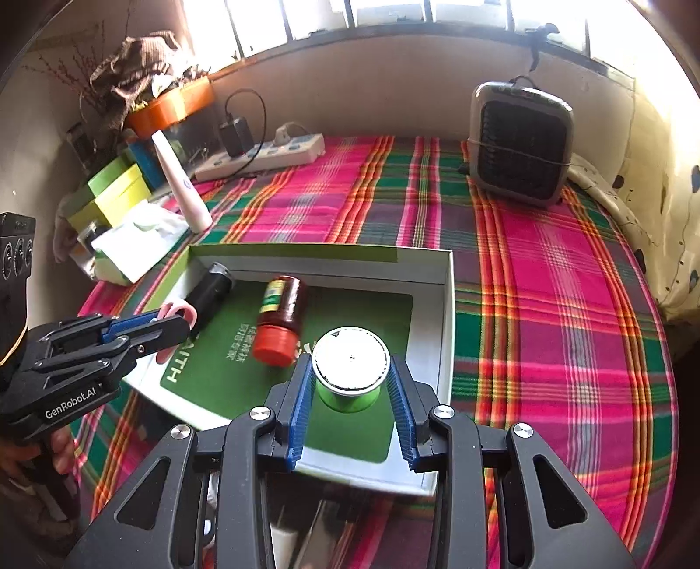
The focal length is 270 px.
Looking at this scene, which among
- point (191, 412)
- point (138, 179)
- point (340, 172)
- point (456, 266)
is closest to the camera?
point (191, 412)

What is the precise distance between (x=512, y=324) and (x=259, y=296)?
0.20m

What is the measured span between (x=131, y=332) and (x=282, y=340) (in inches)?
3.75

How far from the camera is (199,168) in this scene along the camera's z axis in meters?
0.43

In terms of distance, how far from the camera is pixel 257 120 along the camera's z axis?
0.51 m

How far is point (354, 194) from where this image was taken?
0.30 metres

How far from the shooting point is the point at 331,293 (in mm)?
208

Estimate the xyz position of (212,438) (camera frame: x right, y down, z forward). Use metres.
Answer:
(-0.043, 0.046, 0.068)

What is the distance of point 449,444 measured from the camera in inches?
2.51

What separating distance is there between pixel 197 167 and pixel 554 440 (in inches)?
29.46

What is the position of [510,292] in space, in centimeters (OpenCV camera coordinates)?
(12.7, -0.1, 18.3)

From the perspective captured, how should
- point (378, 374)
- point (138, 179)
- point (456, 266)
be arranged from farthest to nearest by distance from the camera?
point (138, 179) > point (456, 266) > point (378, 374)

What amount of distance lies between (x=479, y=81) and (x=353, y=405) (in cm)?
48.7

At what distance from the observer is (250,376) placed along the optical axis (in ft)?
0.57

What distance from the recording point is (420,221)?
250 mm

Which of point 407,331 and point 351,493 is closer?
point 351,493

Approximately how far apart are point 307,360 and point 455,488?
0.08 metres

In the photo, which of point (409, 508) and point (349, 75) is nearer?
point (409, 508)

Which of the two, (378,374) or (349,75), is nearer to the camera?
(378,374)

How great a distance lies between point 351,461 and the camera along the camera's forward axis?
0.13 meters

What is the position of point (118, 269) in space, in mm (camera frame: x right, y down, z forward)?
(-295, -31, 252)

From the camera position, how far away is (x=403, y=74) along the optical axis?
0.34m

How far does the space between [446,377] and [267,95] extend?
62.4cm
